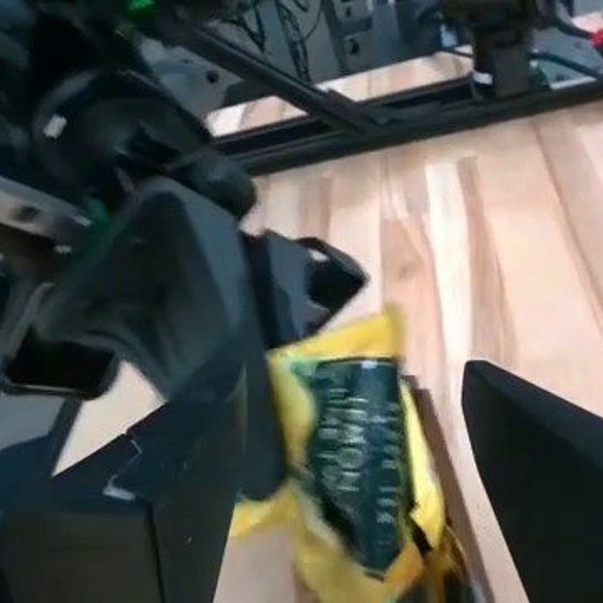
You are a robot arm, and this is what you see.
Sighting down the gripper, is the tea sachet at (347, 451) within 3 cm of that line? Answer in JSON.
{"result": true}
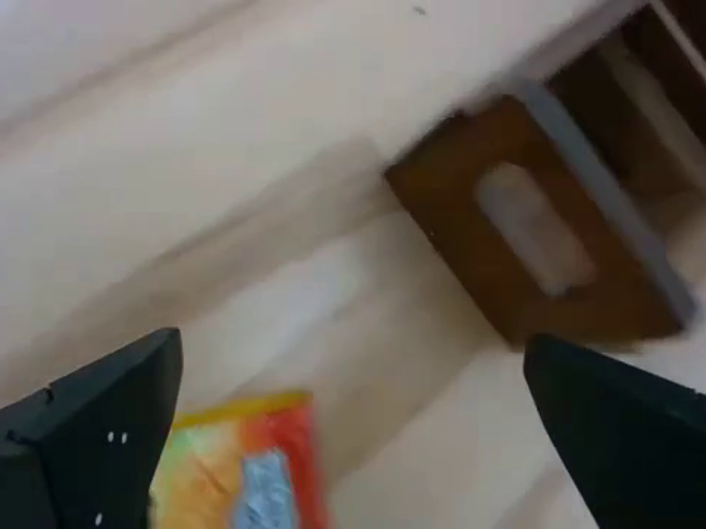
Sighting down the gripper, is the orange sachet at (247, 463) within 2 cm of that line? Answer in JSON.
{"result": false}
